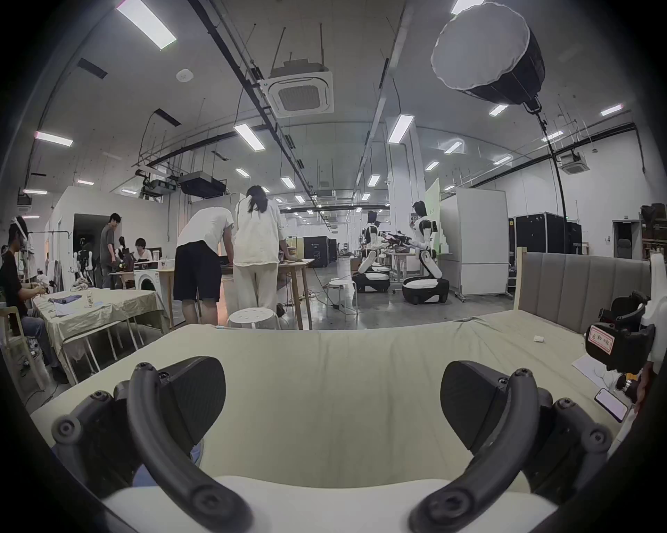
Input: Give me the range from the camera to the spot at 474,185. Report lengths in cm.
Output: About 643cm
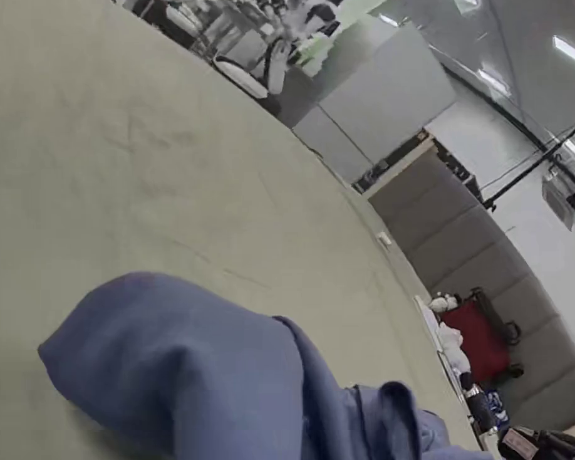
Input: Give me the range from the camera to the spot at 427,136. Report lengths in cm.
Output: About 481cm
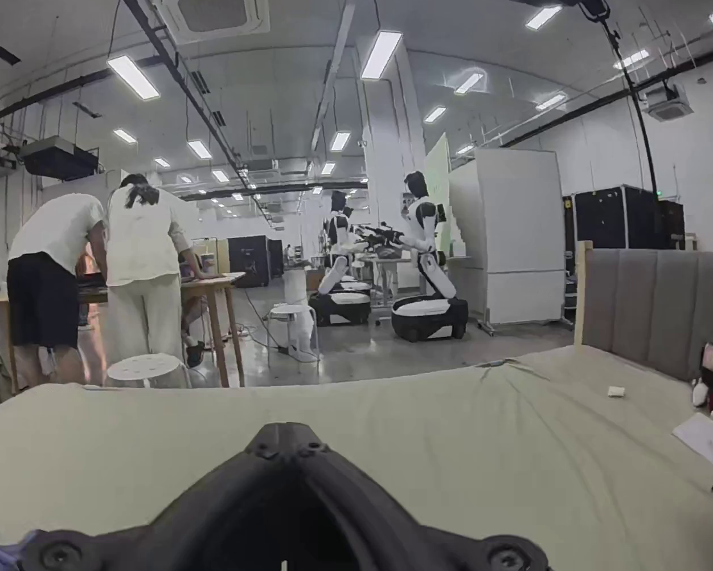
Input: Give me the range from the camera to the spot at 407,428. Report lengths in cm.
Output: About 65cm
